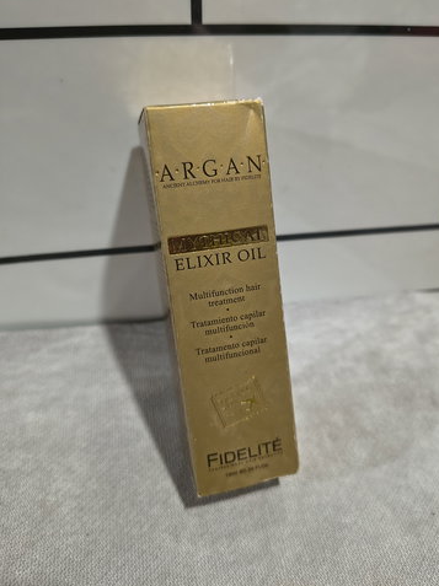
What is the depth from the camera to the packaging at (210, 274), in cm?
13.9
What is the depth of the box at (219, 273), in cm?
13.9
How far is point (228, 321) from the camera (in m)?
0.124
